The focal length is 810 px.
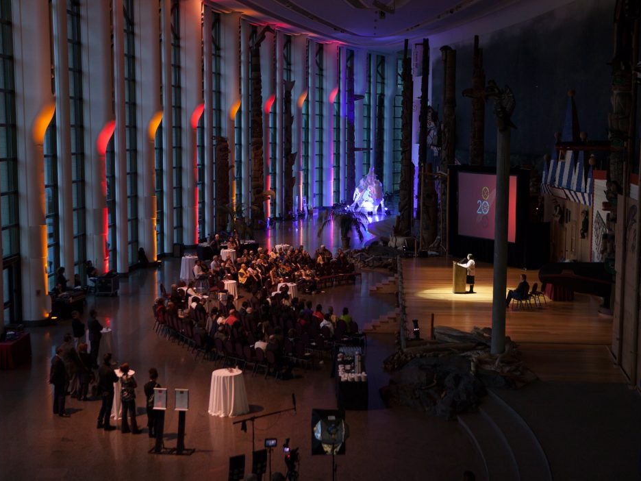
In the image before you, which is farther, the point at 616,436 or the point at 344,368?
the point at 344,368

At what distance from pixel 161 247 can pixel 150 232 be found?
7.87 ft

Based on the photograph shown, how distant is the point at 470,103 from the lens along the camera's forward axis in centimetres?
3487

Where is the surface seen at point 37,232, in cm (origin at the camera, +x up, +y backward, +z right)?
(18, -1805, -632)

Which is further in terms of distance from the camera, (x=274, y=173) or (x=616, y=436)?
(x=274, y=173)

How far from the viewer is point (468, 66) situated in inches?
1400

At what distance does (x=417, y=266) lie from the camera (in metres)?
23.7

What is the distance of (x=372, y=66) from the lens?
49.5 metres

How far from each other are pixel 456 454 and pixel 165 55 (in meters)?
20.1

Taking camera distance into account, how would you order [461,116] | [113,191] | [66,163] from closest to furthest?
1. [66,163]
2. [113,191]
3. [461,116]

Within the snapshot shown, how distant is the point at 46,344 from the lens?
16355 millimetres

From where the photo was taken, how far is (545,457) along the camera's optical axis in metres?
10.2

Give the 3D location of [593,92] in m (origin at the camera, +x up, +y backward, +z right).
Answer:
(4.05, -22.34, 7.48)

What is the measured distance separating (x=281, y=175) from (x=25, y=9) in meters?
21.9

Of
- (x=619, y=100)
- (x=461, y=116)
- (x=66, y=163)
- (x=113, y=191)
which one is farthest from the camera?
(x=461, y=116)

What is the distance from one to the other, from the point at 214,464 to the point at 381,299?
1119 cm

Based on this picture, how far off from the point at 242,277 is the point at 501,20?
16.4m

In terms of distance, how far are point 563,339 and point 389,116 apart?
36.6m

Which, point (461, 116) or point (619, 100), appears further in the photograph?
point (461, 116)

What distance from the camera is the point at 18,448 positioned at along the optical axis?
1095cm

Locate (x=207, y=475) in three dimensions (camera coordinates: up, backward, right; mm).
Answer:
(-2968, -10261, -1434)

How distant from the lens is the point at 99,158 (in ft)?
72.4

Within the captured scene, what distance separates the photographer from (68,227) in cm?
2027
